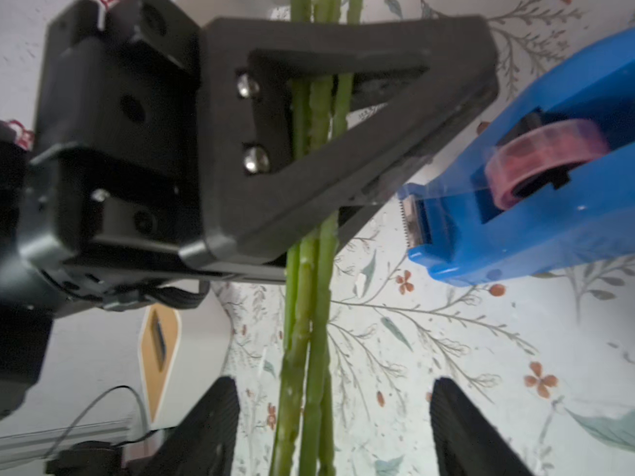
[request] Depth estimate for point (x=414, y=105), please. Give it in millimetres. Reply in plain English.
[reply] It's about 78 mm away.
[request] Let me check the distance from the stems at (x=305, y=331) to the blue tape at (x=629, y=209). Give it in millimetres. Reply in plain English.
[reply] They're about 101 mm apart.
[request] How much distance lies between point (x=600, y=315) and point (x=414, y=105), point to point? Give it in millimetres. Reply in plain English.
[reply] About 118 mm, straight-line.
[request] How much farther from the camera is point (x=257, y=443) than the blue tape at (x=629, y=209)? Give it in millimetres. Reply in plain English.
[reply] Point (x=257, y=443) is farther by 231 mm.
[request] Which of these two is further from the camera: the stems at (x=305, y=331), point (x=600, y=315)? Reply in plain English.
[reply] That would be point (x=600, y=315).
[request] Point (x=596, y=157) and point (x=590, y=459): which is further from the camera? Reply in plain English.
[reply] Point (x=590, y=459) is more distant.
[request] From where the camera stands, is point (x=628, y=256) or point (x=58, y=88) closer? Reply in plain English.
[reply] The nearer one is point (x=58, y=88).
[request] How far do you reckon point (x=596, y=157) is from point (x=58, y=88)? Give it in millimetres. Reply in plain English.
[reply] I get 149 mm.
